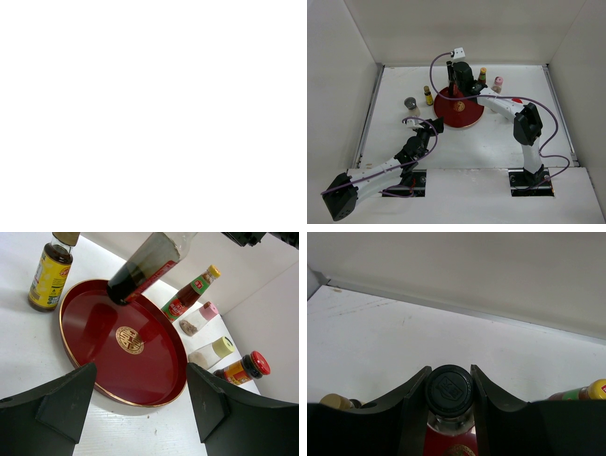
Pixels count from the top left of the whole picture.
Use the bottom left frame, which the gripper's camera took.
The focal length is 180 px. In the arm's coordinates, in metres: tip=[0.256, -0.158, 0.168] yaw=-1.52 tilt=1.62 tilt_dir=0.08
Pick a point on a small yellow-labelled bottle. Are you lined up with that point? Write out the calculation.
Small yellow-labelled bottle: pixel (49, 272)
Going straight down, the gripper lands at: (71, 422)
Offset right in the image ≈ -0.107 m
Offset up in the image ≈ 0.155 m
Image right, in the arm's axes = (cos(yaw), sin(yaw)) = (cos(-1.52), sin(-1.52)) = (0.051, -0.999)
Image up, in the arm's axes = (-sin(yaw), cos(yaw)) = (0.999, 0.051)
Move = offset right · image right + offset up · image up = -0.107 · (0.051, -0.999) + 0.155 · (0.999, 0.051) = (0.149, 0.115) m
New position = tip + move = (0.256, -0.158) + (0.149, 0.115) = (0.405, -0.043) m
Distance to move = √(0.149² + 0.115²) = 0.188 m
Lined up (within 0.02 m)? 0.188 ≥ 0.02, so no
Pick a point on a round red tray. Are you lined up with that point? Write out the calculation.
Round red tray: pixel (154, 372)
Going straight down, the gripper lands at: (71, 422)
Offset right in the image ≈ 0.139 m
Offset up in the image ≈ 0.134 m
Image right, in the arm's axes = (cos(yaw), sin(yaw)) = (cos(-1.52), sin(-1.52)) = (0.051, -0.999)
Image up, in the arm's axes = (-sin(yaw), cos(yaw)) = (0.999, 0.051)
Move = offset right · image right + offset up · image up = 0.139 · (0.051, -0.999) + 0.134 · (0.999, 0.051) = (0.141, -0.132) m
New position = tip + move = (0.256, -0.158) + (0.141, -0.132) = (0.397, -0.290) m
Distance to move = √(0.141² + (-0.132)²) = 0.193 m
Lined up (within 0.02 m)? 0.193 ≥ 0.02, so no
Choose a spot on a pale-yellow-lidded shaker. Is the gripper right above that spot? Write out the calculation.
Pale-yellow-lidded shaker: pixel (213, 352)
Going straight down, the gripper lands at: (71, 422)
Offset right in the image ≈ 0.273 m
Offset up in the image ≈ 0.208 m
Image right, in the arm's axes = (cos(yaw), sin(yaw)) = (cos(-1.52), sin(-1.52)) = (0.051, -0.999)
Image up, in the arm's axes = (-sin(yaw), cos(yaw)) = (0.999, 0.051)
Move = offset right · image right + offset up · image up = 0.273 · (0.051, -0.999) + 0.208 · (0.999, 0.051) = (0.222, -0.262) m
New position = tip + move = (0.256, -0.158) + (0.222, -0.262) = (0.478, -0.420) m
Distance to move = √(0.222² + (-0.262)²) = 0.343 m
Lined up (within 0.02 m)? 0.343 ≥ 0.02, so no
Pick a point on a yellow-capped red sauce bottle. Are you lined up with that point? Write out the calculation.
Yellow-capped red sauce bottle: pixel (189, 295)
Going straight down, the gripper lands at: (71, 422)
Offset right in the image ≈ 0.166 m
Offset up in the image ≈ 0.313 m
Image right, in the arm's axes = (cos(yaw), sin(yaw)) = (cos(-1.52), sin(-1.52)) = (0.051, -0.999)
Image up, in the arm's axes = (-sin(yaw), cos(yaw)) = (0.999, 0.051)
Move = offset right · image right + offset up · image up = 0.166 · (0.051, -0.999) + 0.313 · (0.999, 0.051) = (0.321, -0.150) m
New position = tip + move = (0.256, -0.158) + (0.321, -0.150) = (0.577, -0.308) m
Distance to move = √(0.321² + (-0.150)²) = 0.354 m
Lined up (within 0.02 m)? 0.354 ≥ 0.02, so no
